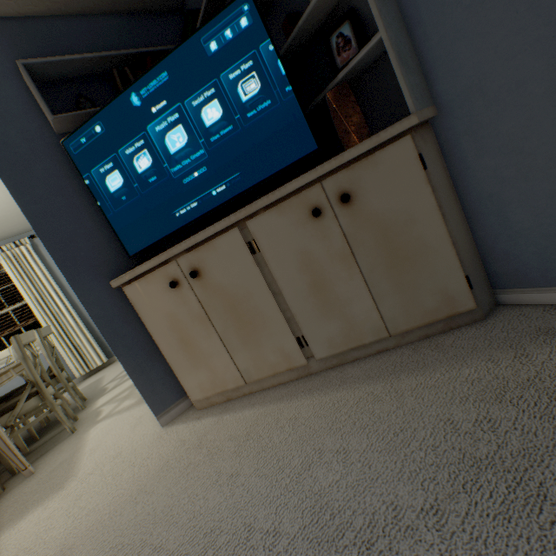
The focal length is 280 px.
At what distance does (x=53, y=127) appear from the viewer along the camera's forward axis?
160 cm

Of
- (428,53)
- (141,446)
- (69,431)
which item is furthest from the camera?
(69,431)

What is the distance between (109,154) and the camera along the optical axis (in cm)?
151

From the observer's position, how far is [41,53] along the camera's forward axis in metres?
1.62

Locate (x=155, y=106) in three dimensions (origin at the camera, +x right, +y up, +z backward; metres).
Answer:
(-0.61, 0.86, -1.39)

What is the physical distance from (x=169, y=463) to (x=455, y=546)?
1.25m

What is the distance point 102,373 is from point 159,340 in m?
3.58

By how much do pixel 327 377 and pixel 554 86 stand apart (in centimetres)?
138

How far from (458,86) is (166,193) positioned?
1389 mm

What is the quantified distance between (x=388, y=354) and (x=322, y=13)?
1.60 metres

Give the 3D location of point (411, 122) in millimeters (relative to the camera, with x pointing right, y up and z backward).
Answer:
(517, 601, -1077)

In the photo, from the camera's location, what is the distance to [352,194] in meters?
1.21

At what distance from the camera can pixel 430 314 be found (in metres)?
1.28

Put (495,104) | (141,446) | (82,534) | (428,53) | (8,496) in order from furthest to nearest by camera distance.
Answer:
(8,496) > (141,446) > (82,534) > (428,53) > (495,104)

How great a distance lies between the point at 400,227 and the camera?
1.21 m

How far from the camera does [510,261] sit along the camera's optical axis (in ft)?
3.91

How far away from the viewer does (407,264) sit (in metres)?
1.24

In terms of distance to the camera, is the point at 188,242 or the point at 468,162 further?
the point at 188,242

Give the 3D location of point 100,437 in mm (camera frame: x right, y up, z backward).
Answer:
(-1329, -1193, -2080)

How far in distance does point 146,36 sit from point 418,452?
278 cm

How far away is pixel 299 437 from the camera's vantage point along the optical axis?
3.70 feet

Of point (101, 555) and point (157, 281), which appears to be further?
point (157, 281)
